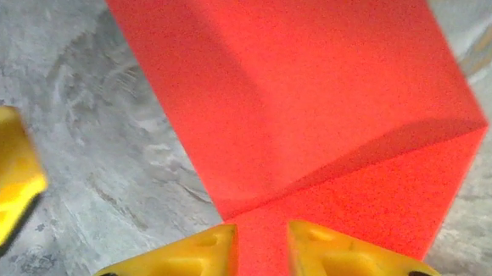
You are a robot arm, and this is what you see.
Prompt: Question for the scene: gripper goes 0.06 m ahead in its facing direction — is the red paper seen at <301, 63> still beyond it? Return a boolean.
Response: False

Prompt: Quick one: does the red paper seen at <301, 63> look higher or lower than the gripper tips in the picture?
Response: Higher

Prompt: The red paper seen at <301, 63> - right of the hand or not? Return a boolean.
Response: True

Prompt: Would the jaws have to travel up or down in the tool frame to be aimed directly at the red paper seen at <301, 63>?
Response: Up

